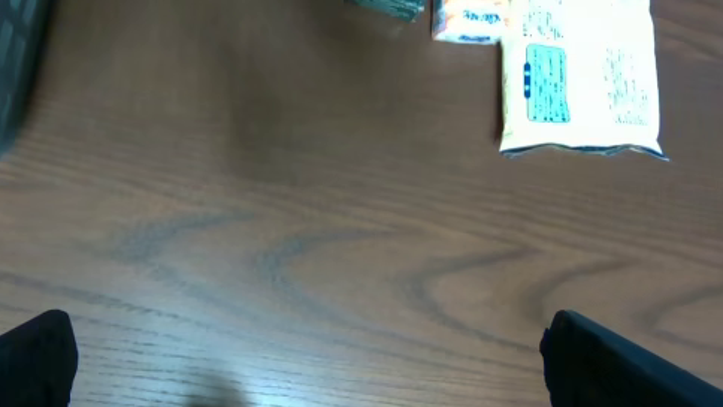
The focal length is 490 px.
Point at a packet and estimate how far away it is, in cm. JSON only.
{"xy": [578, 75], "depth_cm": 35.6}
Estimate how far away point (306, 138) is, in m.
0.36
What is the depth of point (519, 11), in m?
0.36
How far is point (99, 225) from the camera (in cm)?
33.7
